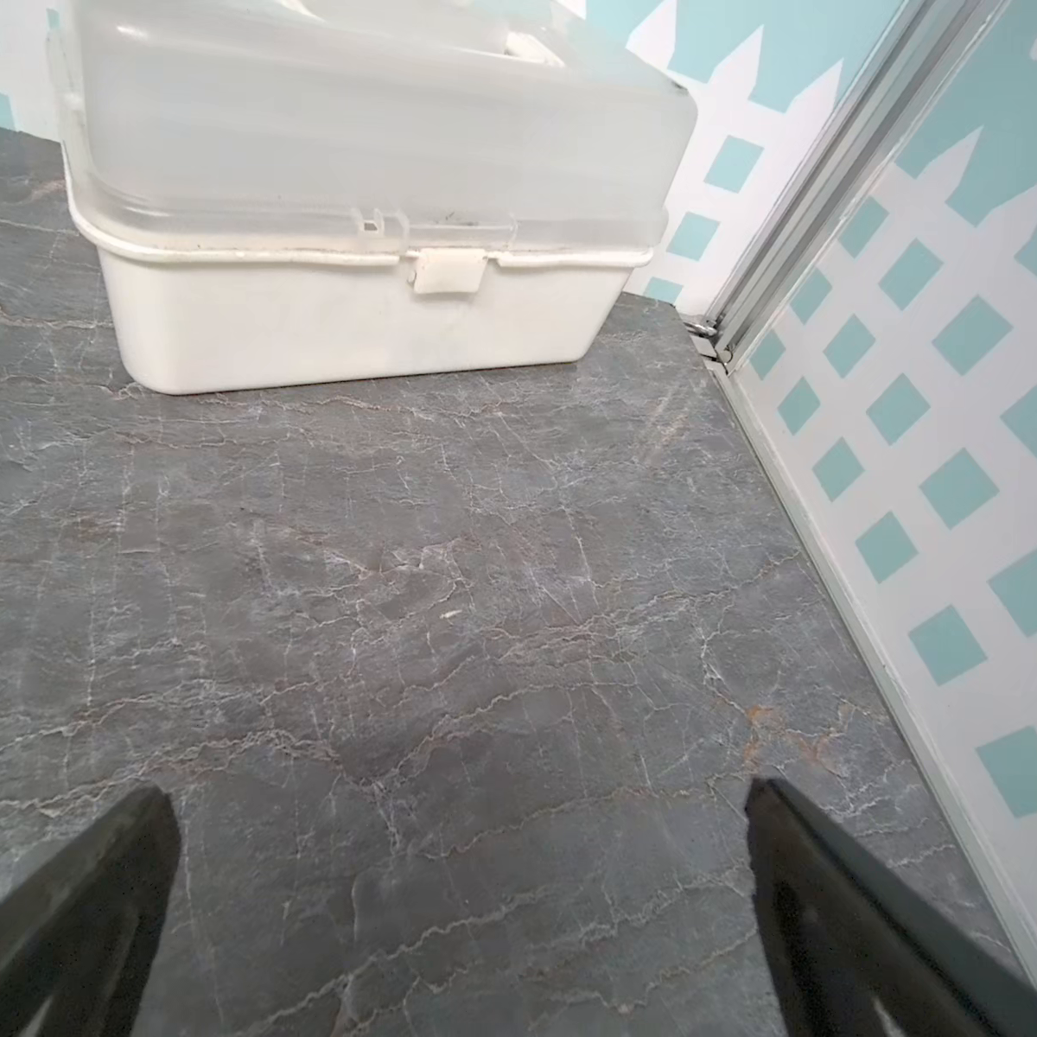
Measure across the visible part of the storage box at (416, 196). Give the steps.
True size ≈ 25.1 cm
Opposite edges: (69, 196), (664, 196)
Size in the image = 664 - 69 = 595 px
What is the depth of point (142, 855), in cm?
8.6
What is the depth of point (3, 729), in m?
0.16
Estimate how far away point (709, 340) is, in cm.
48.5
